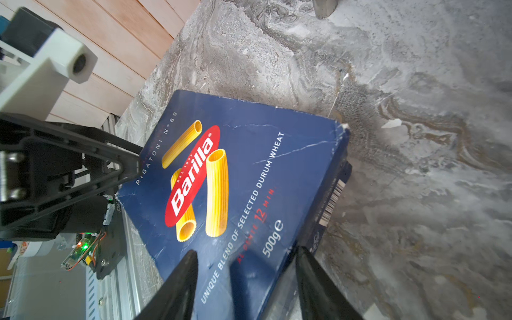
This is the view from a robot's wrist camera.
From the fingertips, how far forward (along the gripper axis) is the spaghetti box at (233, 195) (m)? Roughly 0.035 meters ahead of the tips.
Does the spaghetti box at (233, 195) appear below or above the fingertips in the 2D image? The spaghetti box at (233, 195) appears above the fingertips in the 2D image.
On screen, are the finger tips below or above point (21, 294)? The finger tips appear above point (21, 294) in the 2D image.
